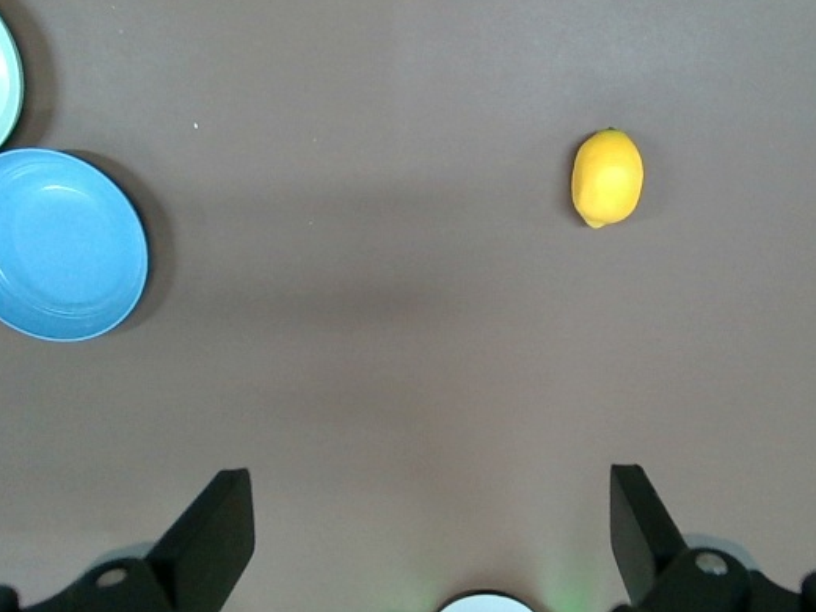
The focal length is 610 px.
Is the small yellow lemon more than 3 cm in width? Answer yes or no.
yes

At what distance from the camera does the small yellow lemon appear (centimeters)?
approx. 53.1 cm

